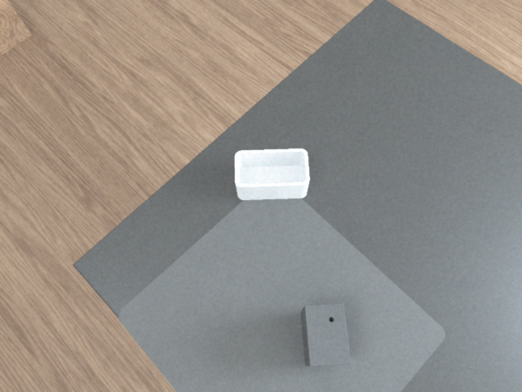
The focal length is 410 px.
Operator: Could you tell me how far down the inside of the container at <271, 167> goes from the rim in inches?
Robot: 2 in
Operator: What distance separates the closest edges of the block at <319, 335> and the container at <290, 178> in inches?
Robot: 7 in
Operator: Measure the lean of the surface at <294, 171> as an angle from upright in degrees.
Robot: 90 deg
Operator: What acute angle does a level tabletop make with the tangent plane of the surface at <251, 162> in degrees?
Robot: 90 deg
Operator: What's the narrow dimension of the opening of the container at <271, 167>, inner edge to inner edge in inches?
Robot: 2 in
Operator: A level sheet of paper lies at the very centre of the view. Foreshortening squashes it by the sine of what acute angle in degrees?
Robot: 68 deg
